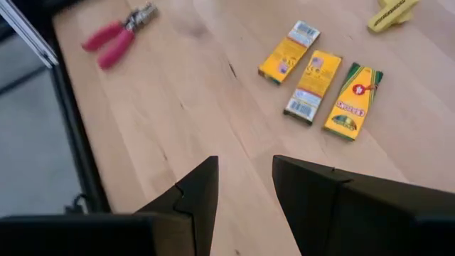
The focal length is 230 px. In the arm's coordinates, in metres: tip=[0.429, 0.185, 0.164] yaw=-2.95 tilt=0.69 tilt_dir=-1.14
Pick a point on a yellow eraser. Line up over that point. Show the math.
Yellow eraser: pixel (384, 18)
Going straight down, the gripper lands at: (264, 187)
Offset right in the picture: about 0.170 m
Offset up in the picture: about 0.217 m
Picture right, in the arm's axes = (cos(yaw), sin(yaw)) = (cos(-2.95), sin(-2.95)) = (-0.982, -0.190)
Picture up, in the arm's axes = (-sin(yaw), cos(yaw)) = (0.190, -0.982)
Move = offset right * picture right + offset up * picture up = 0.170 * (-0.982, -0.190) + 0.217 * (0.190, -0.982) = (-0.126, -0.245) m
Goal = tip + move = (0.429, 0.185) + (-0.126, -0.245) = (0.303, -0.060) m
Length of the move = sqrt((-0.126)^2 + (-0.245)^2) = 0.276 m
Lined up before the move (within 0.02 m)? 0.276 >= 0.02, so no
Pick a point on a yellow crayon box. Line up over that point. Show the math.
Yellow crayon box: pixel (356, 97)
Going straight down, the gripper lands at: (264, 187)
Offset right in the picture: about 0.117 m
Offset up in the picture: about 0.106 m
Picture right, in the arm's axes = (cos(yaw), sin(yaw)) = (cos(-2.95), sin(-2.95)) = (-0.982, -0.190)
Picture up, in the arm's axes = (-sin(yaw), cos(yaw)) = (0.190, -0.982)
Move = offset right * picture right + offset up * picture up = 0.117 * (-0.982, -0.190) + 0.106 * (0.190, -0.982) = (-0.095, -0.126) m
Goal = tip + move = (0.429, 0.185) + (-0.095, -0.126) = (0.334, 0.059) m
Length of the move = sqrt((-0.095)^2 + (-0.126)^2) = 0.158 m
Lined up before the move (within 0.02 m)? 0.158 >= 0.02, so no
